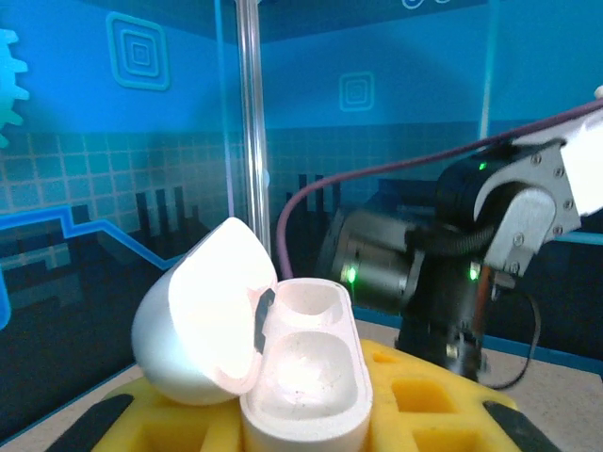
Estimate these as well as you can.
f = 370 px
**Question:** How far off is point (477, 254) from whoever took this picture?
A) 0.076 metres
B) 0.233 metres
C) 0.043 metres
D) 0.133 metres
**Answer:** B

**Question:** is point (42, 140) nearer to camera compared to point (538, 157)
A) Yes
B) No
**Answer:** B

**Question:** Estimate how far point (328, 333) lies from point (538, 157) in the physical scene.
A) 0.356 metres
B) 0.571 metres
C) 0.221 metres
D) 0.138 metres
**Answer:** C

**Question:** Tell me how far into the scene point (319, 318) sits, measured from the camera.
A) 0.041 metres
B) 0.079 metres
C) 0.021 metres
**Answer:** B

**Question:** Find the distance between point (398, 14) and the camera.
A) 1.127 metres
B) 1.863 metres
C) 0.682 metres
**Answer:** C

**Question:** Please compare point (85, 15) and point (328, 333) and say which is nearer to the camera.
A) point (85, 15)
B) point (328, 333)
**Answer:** B

